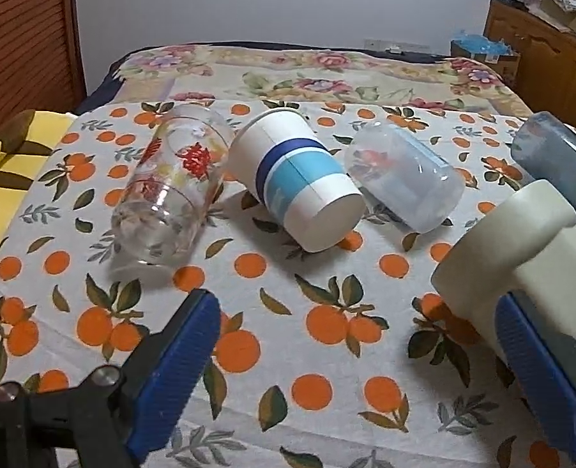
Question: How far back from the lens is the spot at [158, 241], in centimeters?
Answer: 22.6 cm or so.

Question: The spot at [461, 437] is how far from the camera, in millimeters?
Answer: Looks like 169 mm.

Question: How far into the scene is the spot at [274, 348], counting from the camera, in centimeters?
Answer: Looks like 21.0 cm.

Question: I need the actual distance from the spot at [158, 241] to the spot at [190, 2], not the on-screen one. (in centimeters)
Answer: The distance is about 203.2 cm.

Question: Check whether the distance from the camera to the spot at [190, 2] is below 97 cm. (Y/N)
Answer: N

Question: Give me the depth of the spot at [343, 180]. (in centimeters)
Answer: 23.8 cm or so.

